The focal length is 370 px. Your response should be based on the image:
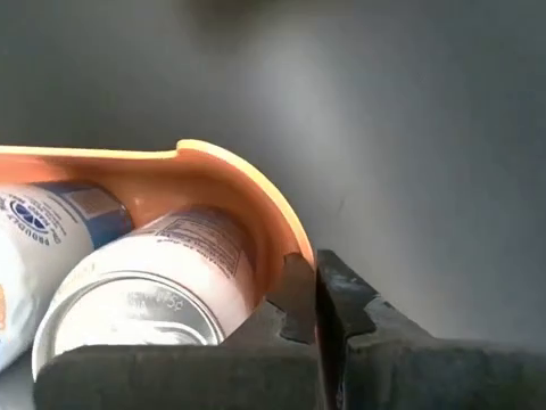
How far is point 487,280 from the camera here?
0.751 ft

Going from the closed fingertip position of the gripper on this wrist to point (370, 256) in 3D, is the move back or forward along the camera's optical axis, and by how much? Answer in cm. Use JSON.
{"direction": "forward", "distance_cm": 11.7}

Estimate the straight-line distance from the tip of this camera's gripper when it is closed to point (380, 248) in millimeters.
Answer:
130

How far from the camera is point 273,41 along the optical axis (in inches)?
8.50

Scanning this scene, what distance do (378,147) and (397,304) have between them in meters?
0.097

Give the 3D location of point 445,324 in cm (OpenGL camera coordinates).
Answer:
(10.7, -7.4, -23.0)

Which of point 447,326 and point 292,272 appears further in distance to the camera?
point 447,326

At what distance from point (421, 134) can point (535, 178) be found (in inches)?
2.95

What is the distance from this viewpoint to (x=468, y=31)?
0.716 feet

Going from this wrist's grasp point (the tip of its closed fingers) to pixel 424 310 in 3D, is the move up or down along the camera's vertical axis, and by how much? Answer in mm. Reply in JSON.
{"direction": "down", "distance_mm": 46}

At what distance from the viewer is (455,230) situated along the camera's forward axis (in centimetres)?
22.6

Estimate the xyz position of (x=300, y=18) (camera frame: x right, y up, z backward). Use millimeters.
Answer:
(16, 108, -215)

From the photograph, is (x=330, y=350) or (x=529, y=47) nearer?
(x=330, y=350)

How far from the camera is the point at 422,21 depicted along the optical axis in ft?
0.713

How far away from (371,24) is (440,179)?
0.329ft

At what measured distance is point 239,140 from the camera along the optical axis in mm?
219

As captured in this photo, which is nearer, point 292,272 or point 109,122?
point 292,272

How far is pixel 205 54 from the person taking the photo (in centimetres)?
21.5

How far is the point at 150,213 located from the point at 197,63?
0.300 ft

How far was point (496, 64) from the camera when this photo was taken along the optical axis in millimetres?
219

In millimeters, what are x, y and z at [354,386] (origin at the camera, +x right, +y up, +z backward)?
(14, -30, -61)

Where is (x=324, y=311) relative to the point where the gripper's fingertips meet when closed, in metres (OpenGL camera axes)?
(0.002, -0.004, 0.029)

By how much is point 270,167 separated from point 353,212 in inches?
2.23

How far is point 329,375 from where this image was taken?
0.260ft

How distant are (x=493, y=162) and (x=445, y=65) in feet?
0.212
